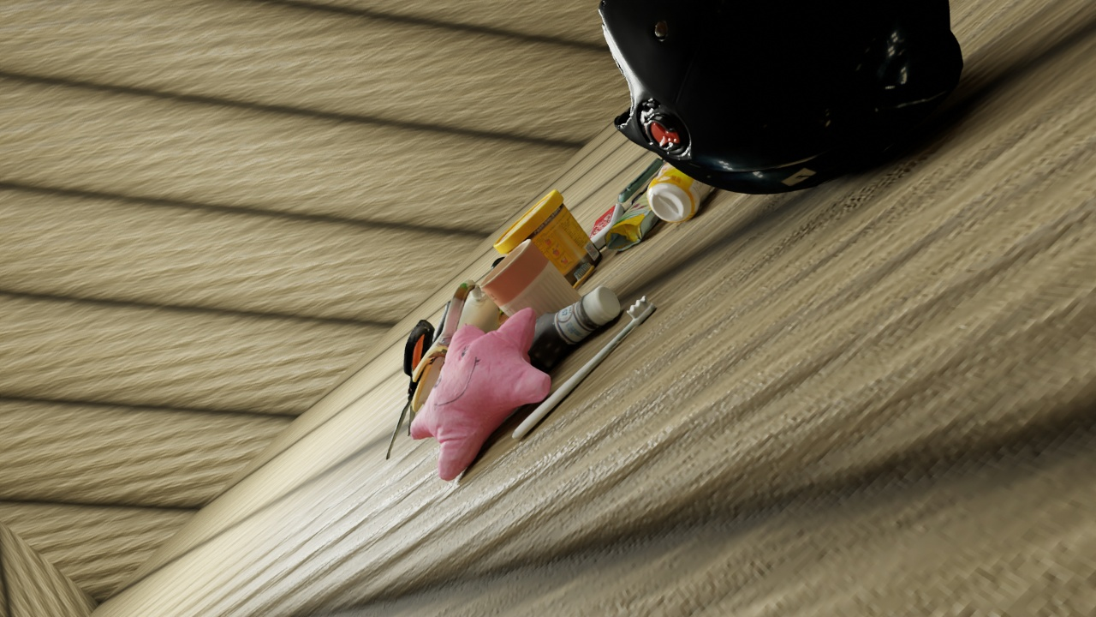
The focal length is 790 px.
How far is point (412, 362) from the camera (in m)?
1.032
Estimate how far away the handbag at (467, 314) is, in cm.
97.0
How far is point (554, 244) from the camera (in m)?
1.048
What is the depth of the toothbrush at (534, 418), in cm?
72.5
